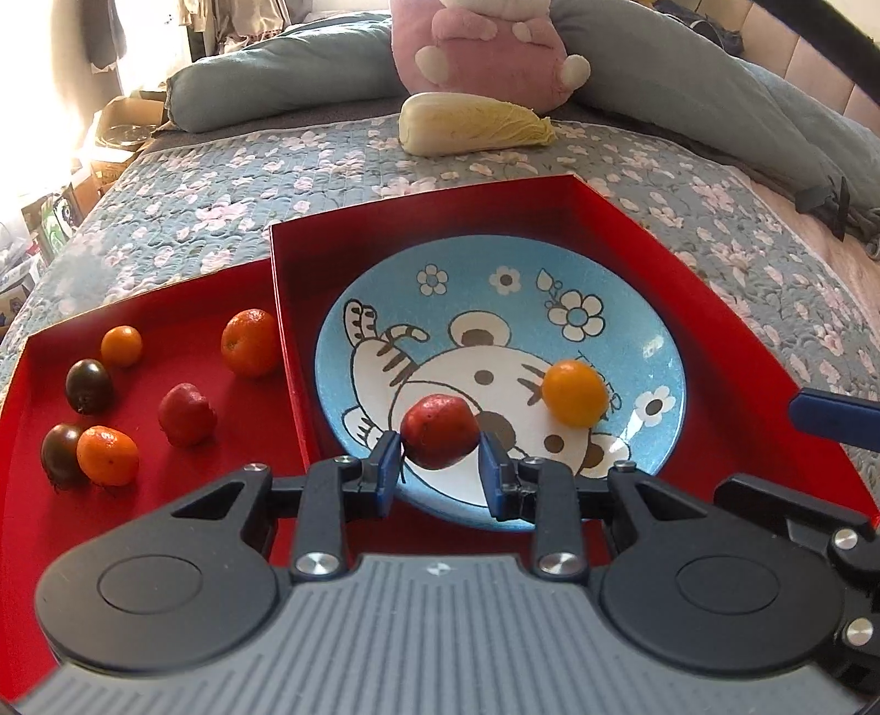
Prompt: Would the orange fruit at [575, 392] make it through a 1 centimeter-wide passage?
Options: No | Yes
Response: No

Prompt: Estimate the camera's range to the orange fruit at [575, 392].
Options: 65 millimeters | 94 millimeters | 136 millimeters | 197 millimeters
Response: 197 millimeters

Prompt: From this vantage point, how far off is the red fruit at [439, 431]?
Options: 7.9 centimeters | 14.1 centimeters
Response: 14.1 centimeters

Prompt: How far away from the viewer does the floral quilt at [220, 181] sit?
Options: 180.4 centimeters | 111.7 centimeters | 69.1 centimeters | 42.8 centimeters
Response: 42.8 centimeters

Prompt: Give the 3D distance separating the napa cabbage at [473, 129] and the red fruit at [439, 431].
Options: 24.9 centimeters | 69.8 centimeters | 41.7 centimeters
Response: 41.7 centimeters

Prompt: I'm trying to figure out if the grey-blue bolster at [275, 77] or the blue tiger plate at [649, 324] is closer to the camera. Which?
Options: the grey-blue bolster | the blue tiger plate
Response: the blue tiger plate

